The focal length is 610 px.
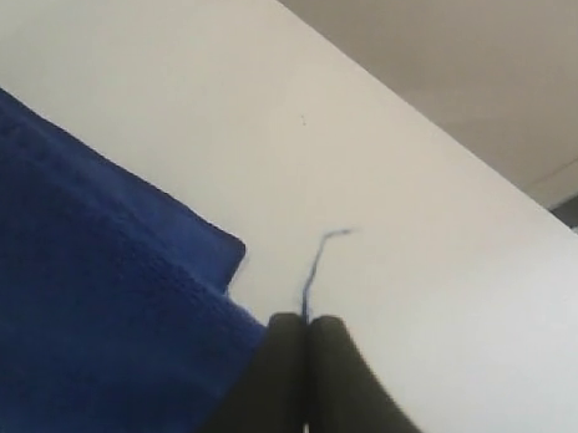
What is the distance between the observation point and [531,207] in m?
0.549

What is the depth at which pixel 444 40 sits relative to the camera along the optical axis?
0.867m

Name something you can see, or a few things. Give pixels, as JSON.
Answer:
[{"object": "frayed blue thread", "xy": [318, 255]}]

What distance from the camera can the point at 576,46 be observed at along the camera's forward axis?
2.645 feet

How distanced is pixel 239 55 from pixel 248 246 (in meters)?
0.163

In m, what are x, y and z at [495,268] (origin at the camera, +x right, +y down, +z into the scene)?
(0.167, 0.042, 0.496)

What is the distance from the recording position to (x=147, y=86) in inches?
16.80

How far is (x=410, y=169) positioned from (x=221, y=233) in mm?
184

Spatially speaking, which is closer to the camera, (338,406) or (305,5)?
(338,406)

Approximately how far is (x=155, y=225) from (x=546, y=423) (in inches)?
12.32

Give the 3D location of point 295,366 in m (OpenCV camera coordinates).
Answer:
(0.001, 0.023, 0.095)

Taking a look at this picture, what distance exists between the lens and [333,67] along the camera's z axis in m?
0.517

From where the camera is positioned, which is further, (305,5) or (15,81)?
(305,5)

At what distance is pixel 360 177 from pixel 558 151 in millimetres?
619

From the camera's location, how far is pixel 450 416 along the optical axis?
0.416 m

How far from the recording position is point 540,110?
90.9cm

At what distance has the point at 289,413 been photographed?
84mm

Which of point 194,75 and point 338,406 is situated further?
point 194,75
